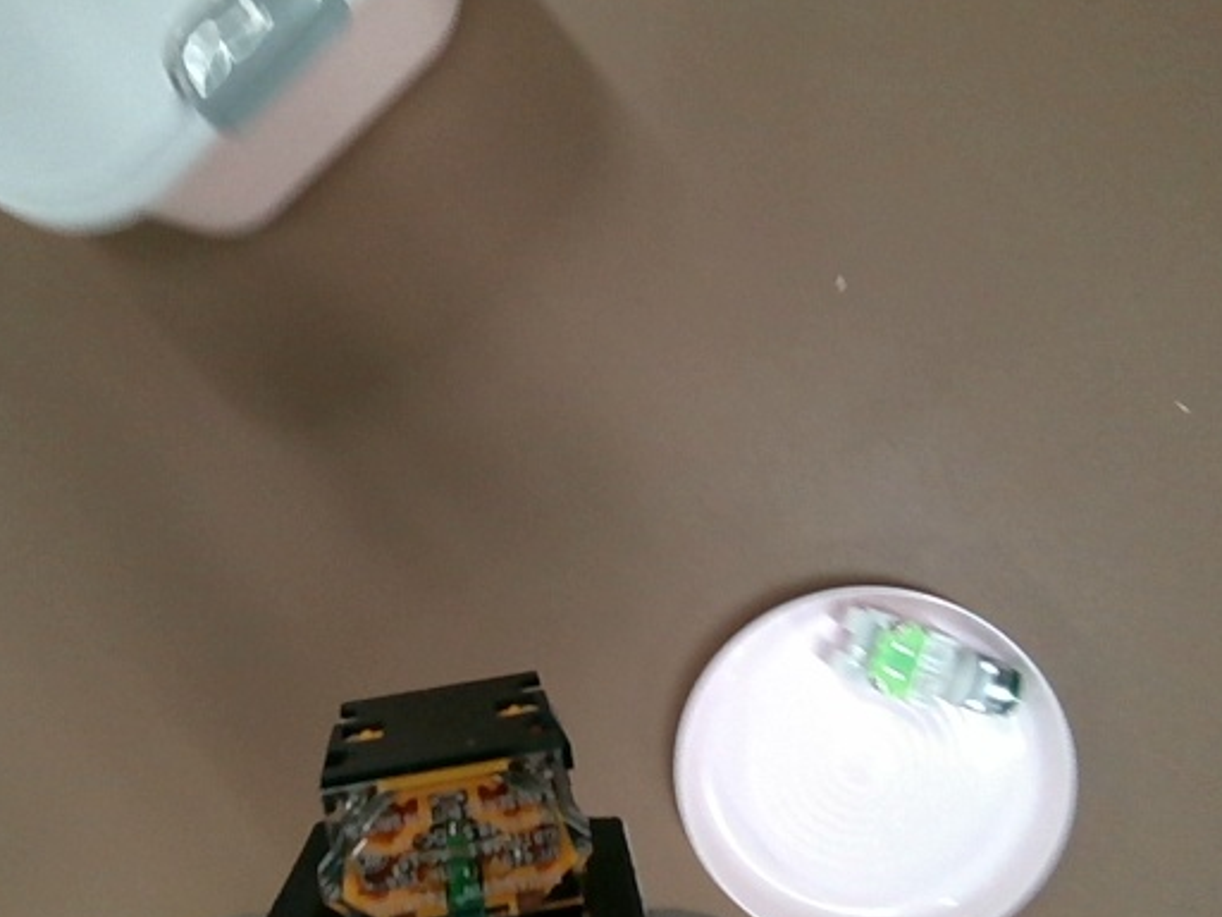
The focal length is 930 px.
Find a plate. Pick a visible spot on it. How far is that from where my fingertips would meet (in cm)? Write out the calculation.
Where the fingertips would meet: pixel (467, 868), depth ≈ 16.4 cm
Plate: pixel (865, 820), depth ≈ 46.2 cm
Ahead = object depth - fingertip depth = 46.2 - 16.4 = 29.8 cm
Right of the fingertips ≈ 18.0 cm
Down from the fingertips ≈ 8.5 cm
Total distance = √(ahead² + right² + down²) = √(29.8² + 18.0² + 8.5²) = 35.8 cm
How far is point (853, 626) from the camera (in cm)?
44.1
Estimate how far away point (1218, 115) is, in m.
0.416
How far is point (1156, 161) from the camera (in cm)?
42.1
